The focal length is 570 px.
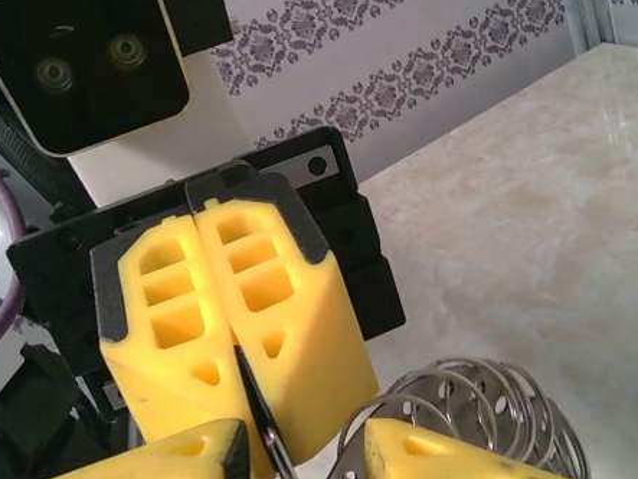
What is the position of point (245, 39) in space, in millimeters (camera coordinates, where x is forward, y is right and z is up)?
(686, -90, 244)

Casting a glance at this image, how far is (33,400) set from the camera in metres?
0.427

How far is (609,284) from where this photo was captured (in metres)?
0.430

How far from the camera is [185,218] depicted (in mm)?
138

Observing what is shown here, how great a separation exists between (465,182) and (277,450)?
22.59 inches

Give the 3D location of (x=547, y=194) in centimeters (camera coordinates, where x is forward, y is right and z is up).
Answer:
(55.2, 22.1, 4.4)

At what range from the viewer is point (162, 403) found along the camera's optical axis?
0.337 ft

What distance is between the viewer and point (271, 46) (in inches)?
27.46

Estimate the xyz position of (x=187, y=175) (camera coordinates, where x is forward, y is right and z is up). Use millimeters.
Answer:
(172, -40, 20)

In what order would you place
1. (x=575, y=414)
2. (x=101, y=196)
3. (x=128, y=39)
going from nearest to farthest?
(x=128, y=39), (x=101, y=196), (x=575, y=414)

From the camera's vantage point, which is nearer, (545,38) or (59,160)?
(59,160)

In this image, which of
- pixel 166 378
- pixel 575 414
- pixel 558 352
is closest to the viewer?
pixel 166 378

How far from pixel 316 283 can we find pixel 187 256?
1.28 inches

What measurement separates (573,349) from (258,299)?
0.346 m

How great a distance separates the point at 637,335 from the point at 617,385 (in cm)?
4.4

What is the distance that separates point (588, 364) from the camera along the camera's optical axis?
384 mm

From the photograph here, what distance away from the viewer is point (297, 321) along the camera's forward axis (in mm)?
106

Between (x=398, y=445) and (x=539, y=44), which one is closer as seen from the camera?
(x=398, y=445)

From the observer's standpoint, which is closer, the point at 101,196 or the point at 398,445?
the point at 398,445

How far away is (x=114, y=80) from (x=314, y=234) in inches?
2.56

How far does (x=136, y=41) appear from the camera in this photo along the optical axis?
136 millimetres

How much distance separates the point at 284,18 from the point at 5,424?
1.733 ft

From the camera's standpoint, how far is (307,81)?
727 mm
